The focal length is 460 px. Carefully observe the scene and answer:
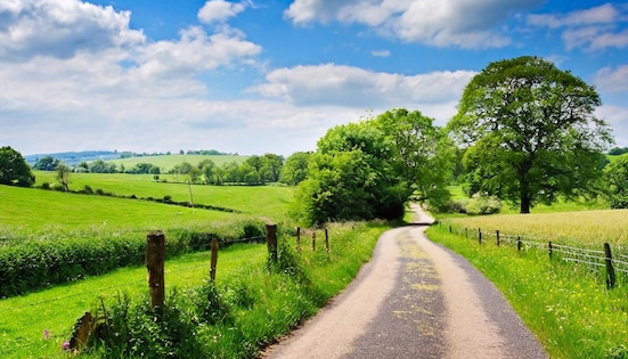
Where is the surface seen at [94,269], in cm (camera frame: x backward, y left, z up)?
(-3105, 1463, -600)

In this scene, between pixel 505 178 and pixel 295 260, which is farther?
pixel 505 178

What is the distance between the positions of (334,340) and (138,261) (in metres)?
29.7

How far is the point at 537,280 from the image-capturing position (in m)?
14.3

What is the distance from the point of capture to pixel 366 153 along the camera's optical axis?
5775 centimetres

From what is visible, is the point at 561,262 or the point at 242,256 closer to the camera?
the point at 561,262

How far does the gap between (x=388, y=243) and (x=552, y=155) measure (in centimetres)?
2232

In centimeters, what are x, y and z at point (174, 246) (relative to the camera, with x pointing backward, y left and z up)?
(-4057, 1214, -589)

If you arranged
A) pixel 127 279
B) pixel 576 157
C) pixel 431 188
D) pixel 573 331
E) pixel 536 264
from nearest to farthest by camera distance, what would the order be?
pixel 573 331 < pixel 536 264 < pixel 127 279 < pixel 576 157 < pixel 431 188

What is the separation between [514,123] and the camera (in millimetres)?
47168

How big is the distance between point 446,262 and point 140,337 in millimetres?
17908

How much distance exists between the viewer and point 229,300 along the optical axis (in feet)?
35.3

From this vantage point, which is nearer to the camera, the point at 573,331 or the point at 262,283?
the point at 573,331

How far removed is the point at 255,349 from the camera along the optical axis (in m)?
9.20

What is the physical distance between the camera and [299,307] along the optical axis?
39.4 feet

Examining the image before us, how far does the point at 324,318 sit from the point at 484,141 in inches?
1607

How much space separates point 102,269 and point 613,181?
80349 millimetres

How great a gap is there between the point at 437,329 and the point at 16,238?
28905mm

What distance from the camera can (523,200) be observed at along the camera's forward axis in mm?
47856

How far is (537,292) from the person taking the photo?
503 inches

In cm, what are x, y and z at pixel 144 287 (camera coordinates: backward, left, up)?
(-2534, 925, -591)

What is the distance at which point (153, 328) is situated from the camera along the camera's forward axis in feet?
24.8

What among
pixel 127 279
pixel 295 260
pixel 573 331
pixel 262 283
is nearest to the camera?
pixel 573 331
